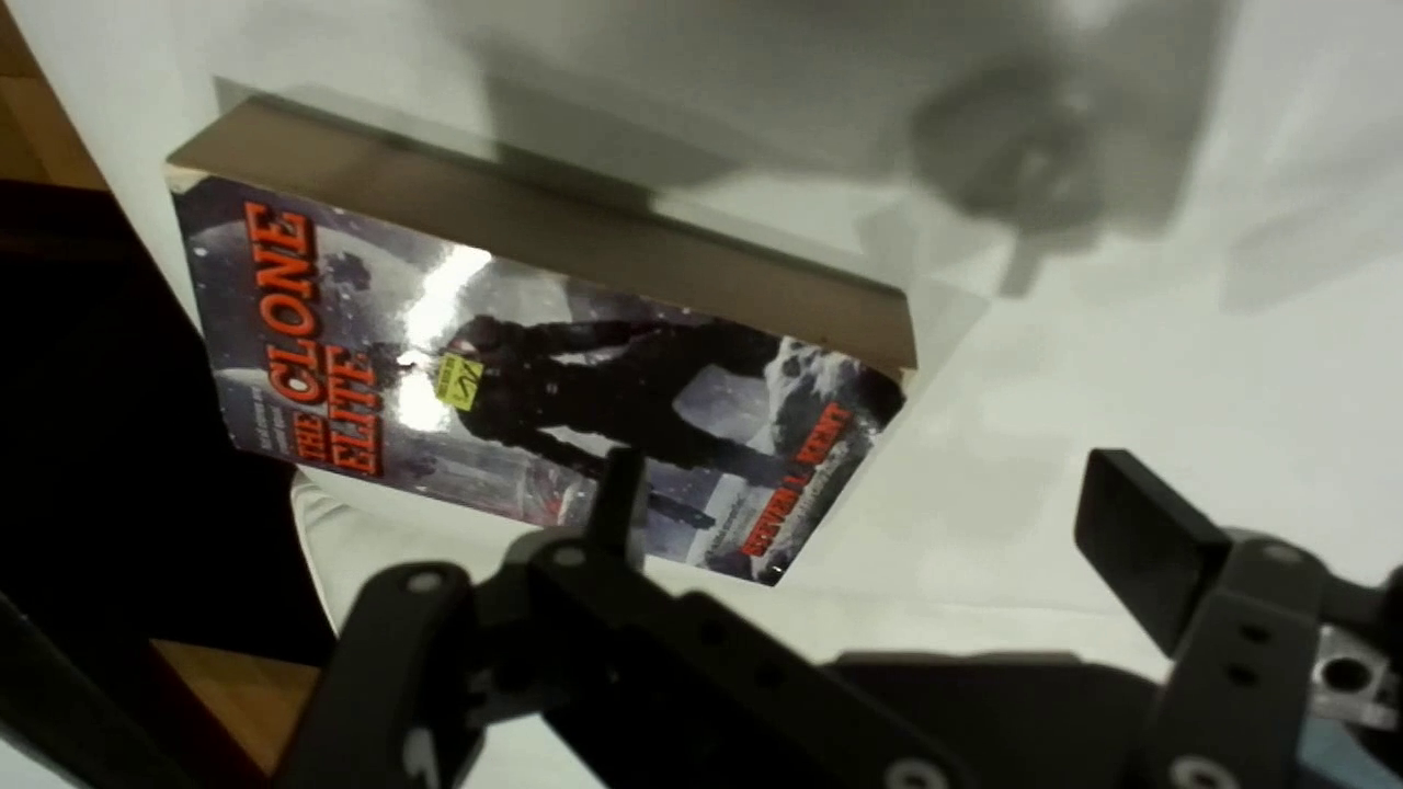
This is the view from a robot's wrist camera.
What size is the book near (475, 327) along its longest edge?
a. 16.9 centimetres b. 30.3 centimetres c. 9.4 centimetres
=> a
